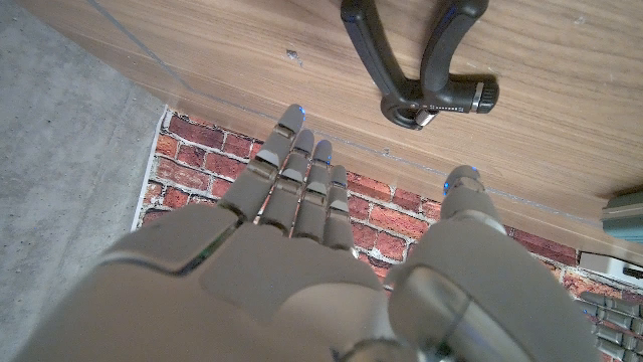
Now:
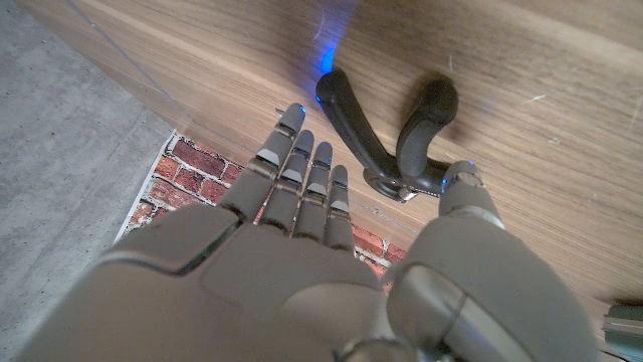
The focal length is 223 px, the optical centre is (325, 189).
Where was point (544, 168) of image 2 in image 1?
[565, 56]
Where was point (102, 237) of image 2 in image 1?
[120, 222]
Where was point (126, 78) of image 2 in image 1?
[110, 50]
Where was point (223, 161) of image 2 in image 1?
[221, 132]
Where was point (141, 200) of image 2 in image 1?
[149, 181]
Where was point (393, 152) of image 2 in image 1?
[412, 74]
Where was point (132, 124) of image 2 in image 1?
[123, 103]
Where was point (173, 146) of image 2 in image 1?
[168, 122]
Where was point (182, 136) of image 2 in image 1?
[175, 111]
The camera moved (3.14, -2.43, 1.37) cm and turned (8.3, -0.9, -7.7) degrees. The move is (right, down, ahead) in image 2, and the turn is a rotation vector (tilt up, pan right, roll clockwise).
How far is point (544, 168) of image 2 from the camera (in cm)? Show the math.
In image 1: (565, 56)
Lens distortion: small, but non-square pixels can throw off triangulation
Estimated depth ≈ 13.5 cm
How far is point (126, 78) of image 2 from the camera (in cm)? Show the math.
In image 1: (110, 50)
Lens distortion: small, but non-square pixels can throw off triangulation
Estimated depth ≈ 42.4 cm
